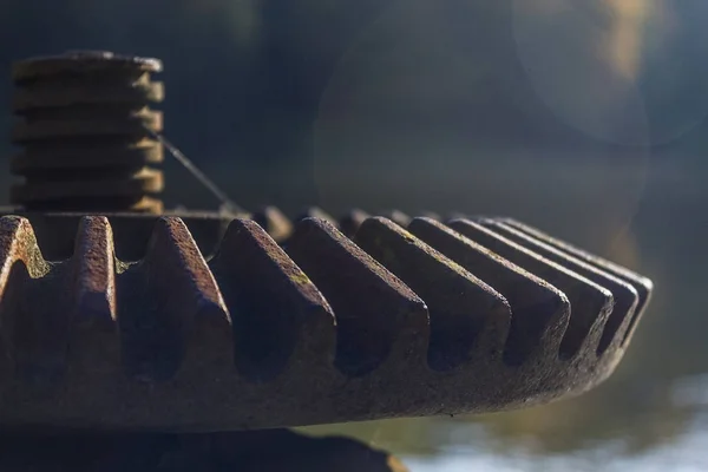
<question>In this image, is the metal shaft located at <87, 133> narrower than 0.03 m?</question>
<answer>no</answer>
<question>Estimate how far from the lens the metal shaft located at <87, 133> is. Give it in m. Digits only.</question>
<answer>0.534</answer>
